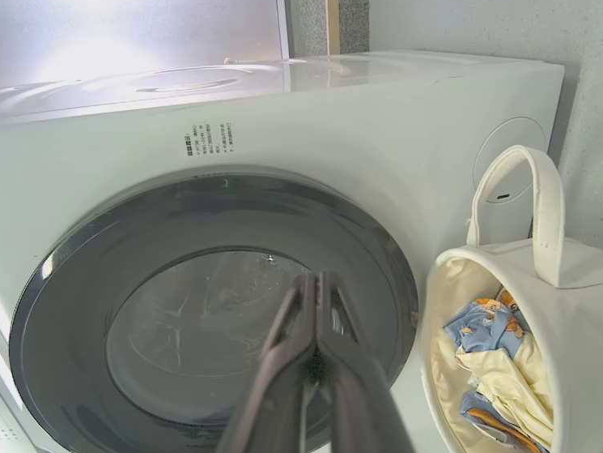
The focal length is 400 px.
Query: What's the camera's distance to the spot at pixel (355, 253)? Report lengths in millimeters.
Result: Depth: 450 mm.
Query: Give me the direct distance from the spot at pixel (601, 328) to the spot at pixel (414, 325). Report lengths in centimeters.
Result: 21.3 cm
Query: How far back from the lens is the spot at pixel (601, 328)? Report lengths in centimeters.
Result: Estimated at 34.3 cm.
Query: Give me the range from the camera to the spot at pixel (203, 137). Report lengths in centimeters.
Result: Roughly 40.8 cm.
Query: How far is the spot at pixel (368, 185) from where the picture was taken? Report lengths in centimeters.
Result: Approximately 46.3 cm.
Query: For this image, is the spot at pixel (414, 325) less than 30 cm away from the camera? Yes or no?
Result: no
